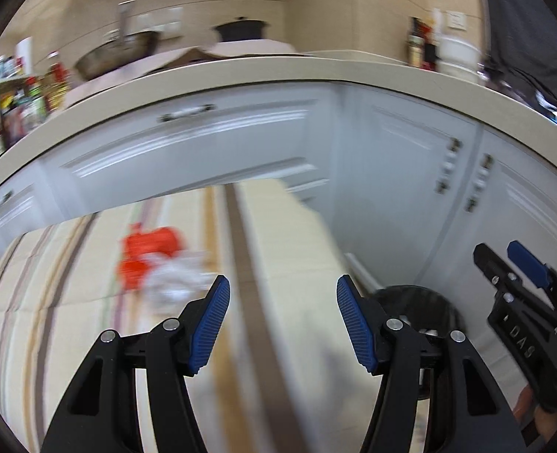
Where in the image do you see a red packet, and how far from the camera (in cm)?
(150,242), 21.5 cm

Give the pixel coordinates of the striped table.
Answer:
(62, 317)

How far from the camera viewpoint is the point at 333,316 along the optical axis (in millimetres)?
190

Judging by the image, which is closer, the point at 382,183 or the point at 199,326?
the point at 199,326

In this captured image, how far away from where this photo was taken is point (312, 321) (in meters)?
0.189

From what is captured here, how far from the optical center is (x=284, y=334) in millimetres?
180

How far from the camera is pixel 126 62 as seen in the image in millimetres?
410

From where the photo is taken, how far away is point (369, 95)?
471 millimetres

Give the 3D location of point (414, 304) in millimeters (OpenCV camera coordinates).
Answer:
(318, 184, 443)

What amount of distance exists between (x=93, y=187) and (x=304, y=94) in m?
0.575

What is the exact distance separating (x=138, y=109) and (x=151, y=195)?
0.211 m

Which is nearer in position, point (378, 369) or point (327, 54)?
point (378, 369)

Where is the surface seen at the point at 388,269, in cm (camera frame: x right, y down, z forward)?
(33.1, 13.2, 62.6)

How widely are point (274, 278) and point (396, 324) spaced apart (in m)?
0.164

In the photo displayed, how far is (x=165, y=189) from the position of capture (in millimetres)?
501

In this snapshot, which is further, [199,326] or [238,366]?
[238,366]

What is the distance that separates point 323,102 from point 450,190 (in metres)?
0.398

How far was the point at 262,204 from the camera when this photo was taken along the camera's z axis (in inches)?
13.11

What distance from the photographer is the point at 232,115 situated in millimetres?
476
